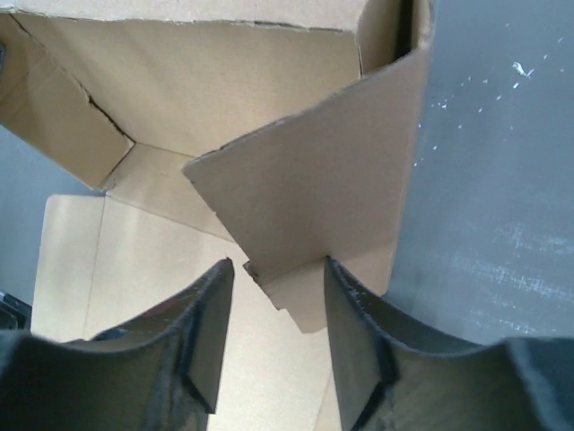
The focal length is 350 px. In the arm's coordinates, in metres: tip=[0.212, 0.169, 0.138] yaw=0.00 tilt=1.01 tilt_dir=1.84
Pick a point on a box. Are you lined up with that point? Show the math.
Box: at (124, 89)
Going straight down, the gripper lands at: (278, 266)
Gap right in the picture ~ -0.138 m
Gap up in the picture ~ 0.119 m
Picture right, in the arm's axes = (cos(yaw), sin(yaw)) = (cos(0.00), sin(0.00)) = (1.000, 0.000)
Picture up, in the arm's axes = (-sin(yaw), cos(yaw)) = (0.000, 1.000)
Move = gap right * picture right + gap up * picture up = -0.138 * (1.000, 0.000) + 0.119 * (0.000, 1.000) = (-0.138, 0.119) m
New position = tip + move = (0.212, 0.169) + (-0.138, 0.119) = (0.074, 0.288) m
Length of the move = sqrt((-0.138)**2 + 0.119**2) = 0.182 m
Lined up (within 0.02 m)? 0.182 >= 0.02, so no
